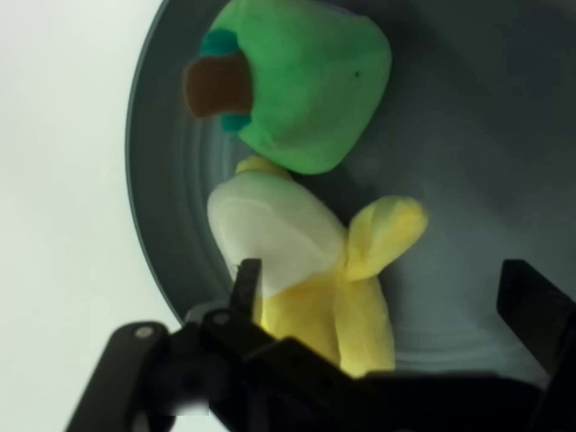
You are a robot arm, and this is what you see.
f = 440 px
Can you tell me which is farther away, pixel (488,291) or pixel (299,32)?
pixel (488,291)

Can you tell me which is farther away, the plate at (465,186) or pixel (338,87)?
the plate at (465,186)

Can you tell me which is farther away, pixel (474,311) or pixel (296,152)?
pixel (474,311)

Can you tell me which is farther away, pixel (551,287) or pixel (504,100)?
pixel (504,100)

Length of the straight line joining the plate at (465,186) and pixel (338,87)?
approx. 9.4cm

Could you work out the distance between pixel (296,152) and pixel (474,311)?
approx. 13.1cm

